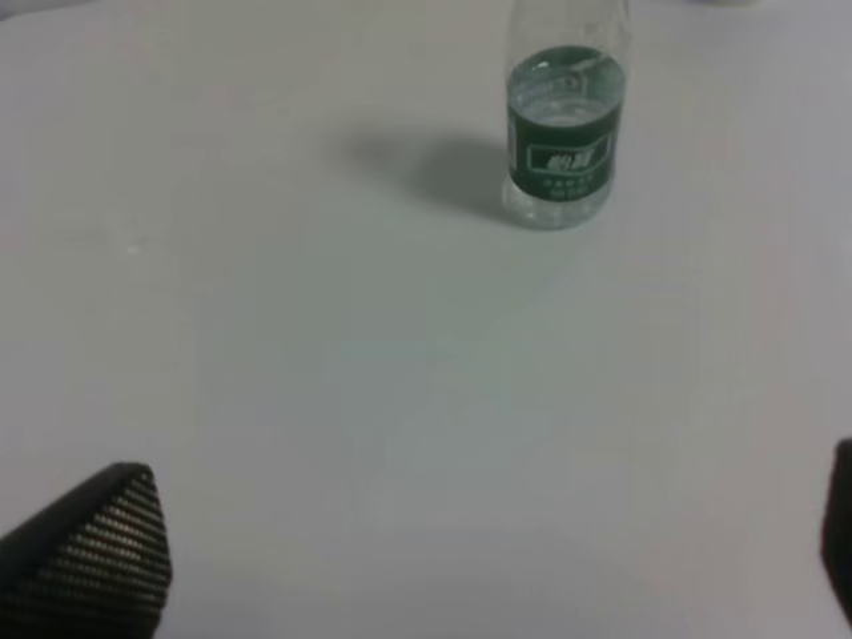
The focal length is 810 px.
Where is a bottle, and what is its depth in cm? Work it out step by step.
Pixel: (569, 45)
Edge pixels: (509, 113), (620, 116)
Apparent span = sqrt((620 - 509)**2 + (116 - 113)**2) = 111 px
Real span ~ 5.4 cm
Depth = focal length * real span / apparent span = 810 * 5.4 / 111 = 39.4 cm
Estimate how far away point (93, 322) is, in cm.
45.7
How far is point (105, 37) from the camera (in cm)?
63.3
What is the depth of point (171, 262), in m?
0.48
